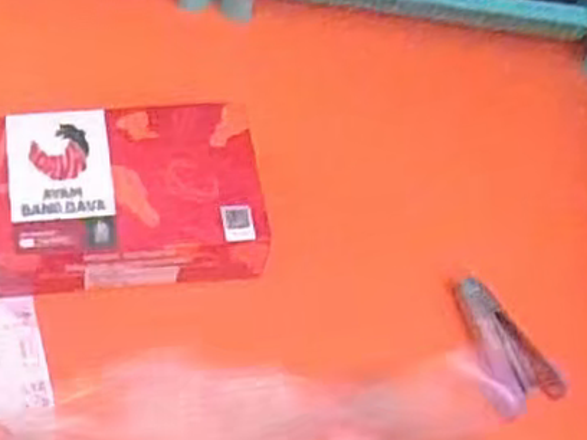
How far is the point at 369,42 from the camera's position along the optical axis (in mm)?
920

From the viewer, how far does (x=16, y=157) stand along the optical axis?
61.7 cm

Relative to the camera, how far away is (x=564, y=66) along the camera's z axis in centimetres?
83.5

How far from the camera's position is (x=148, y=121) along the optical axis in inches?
25.65

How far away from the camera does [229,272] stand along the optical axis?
2.065ft

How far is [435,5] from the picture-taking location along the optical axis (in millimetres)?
782

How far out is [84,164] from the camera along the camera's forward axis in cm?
62.3

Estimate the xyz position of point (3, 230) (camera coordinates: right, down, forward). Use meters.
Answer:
(-0.179, 0.006, 0.592)

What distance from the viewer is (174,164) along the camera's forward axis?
637 millimetres

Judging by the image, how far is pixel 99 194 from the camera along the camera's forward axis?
61.5cm

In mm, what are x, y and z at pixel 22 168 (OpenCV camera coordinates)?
(-173, -33, 613)

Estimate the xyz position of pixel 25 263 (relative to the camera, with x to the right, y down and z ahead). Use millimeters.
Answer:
(-165, 26, 589)
